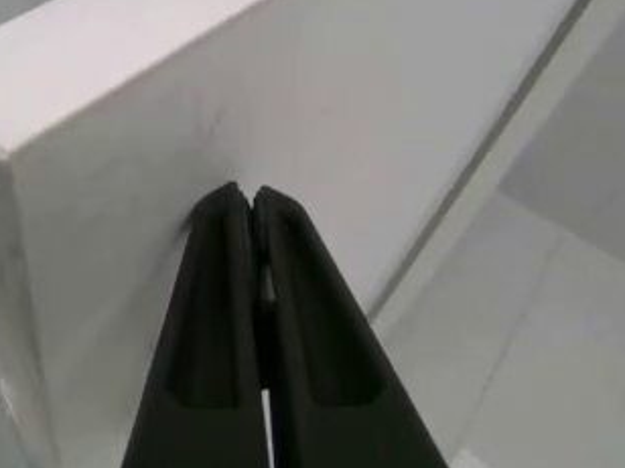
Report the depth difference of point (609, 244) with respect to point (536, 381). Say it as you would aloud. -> Twenty-six centimetres.
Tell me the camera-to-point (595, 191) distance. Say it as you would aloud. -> One hundred sixteen centimetres.
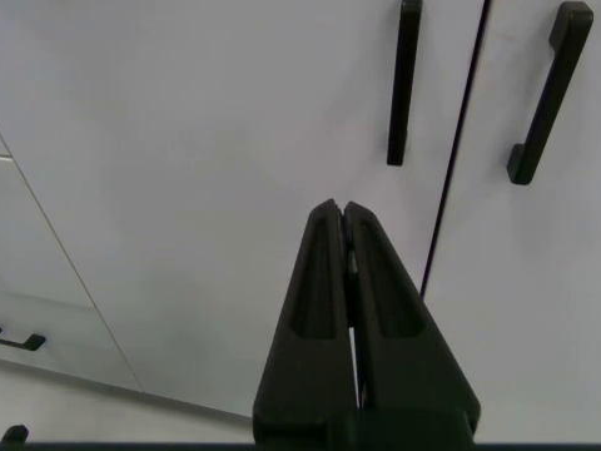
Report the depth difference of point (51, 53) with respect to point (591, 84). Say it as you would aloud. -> Seven centimetres.
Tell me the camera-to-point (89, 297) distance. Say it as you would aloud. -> Forty-nine centimetres.
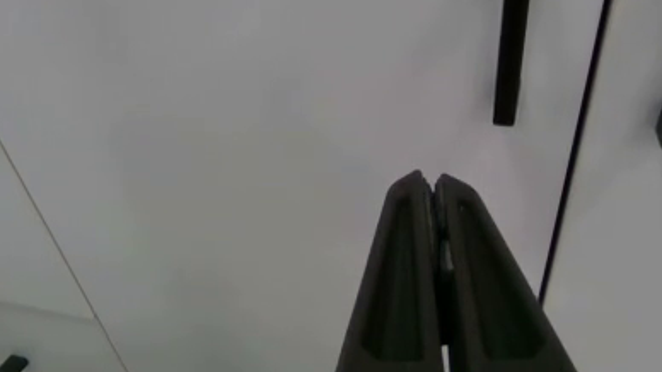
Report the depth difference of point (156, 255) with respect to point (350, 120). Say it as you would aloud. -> Thirteen centimetres.
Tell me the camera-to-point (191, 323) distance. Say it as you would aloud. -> Forty-eight centimetres.
